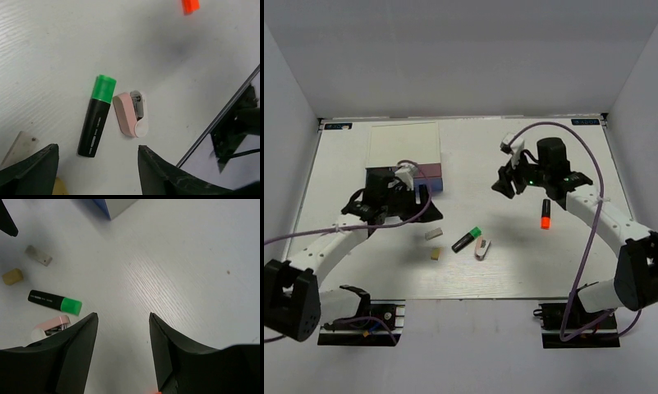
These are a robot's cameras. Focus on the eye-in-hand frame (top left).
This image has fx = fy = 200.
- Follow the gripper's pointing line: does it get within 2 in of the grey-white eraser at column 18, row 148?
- No.
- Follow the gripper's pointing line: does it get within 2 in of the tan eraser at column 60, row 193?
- No.
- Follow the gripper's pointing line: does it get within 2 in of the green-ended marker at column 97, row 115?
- No.
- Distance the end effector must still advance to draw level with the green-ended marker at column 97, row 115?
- Around 4 in.
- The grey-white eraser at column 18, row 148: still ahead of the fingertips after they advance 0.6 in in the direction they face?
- Yes.
